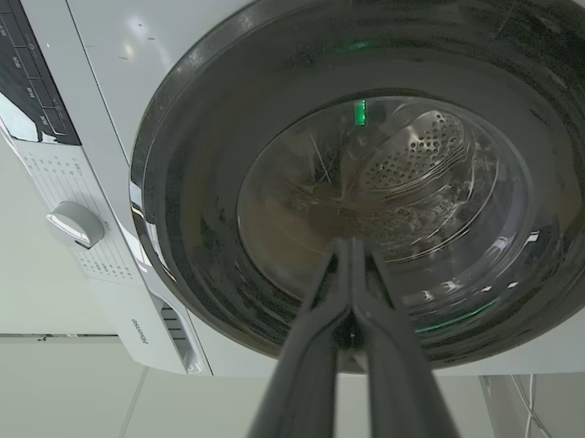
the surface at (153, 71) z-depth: 36.8 cm
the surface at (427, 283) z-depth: 50.8 cm
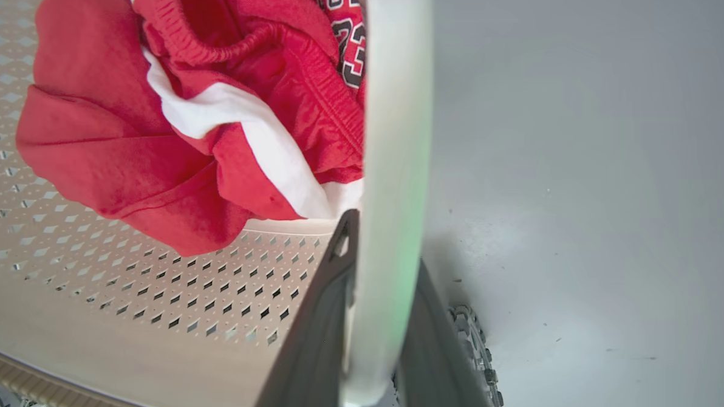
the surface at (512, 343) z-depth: 48.9 cm
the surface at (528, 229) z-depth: 41.4 cm
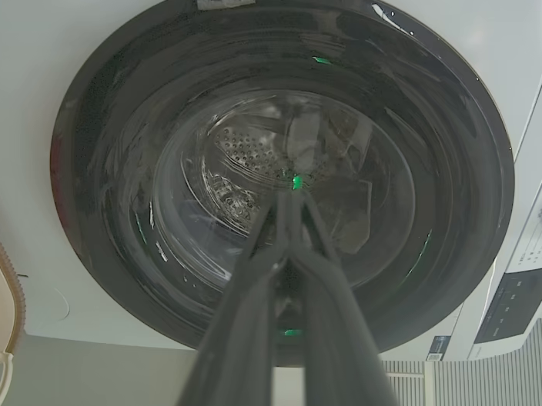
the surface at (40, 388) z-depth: 74.7 cm
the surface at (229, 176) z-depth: 49.5 cm
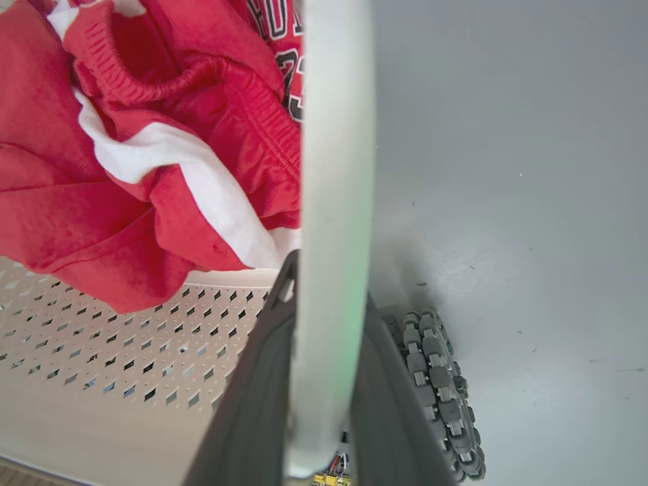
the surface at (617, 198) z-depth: 39.0 cm
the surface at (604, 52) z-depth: 34.9 cm
